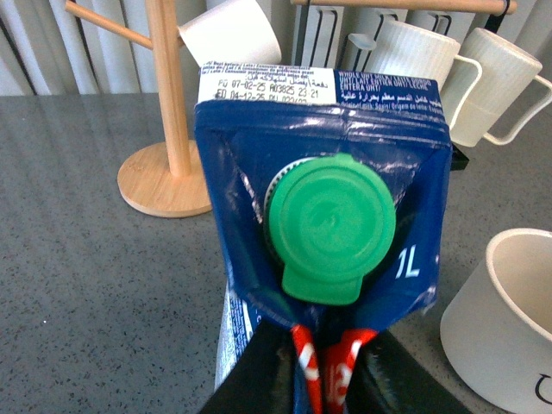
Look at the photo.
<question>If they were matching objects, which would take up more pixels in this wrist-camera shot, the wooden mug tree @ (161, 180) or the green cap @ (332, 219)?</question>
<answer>the green cap</answer>
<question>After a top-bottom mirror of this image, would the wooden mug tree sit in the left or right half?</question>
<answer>left</answer>
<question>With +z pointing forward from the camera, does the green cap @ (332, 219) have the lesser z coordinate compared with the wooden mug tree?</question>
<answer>yes</answer>
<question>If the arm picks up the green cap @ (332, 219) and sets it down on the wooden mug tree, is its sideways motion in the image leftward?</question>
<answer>yes</answer>
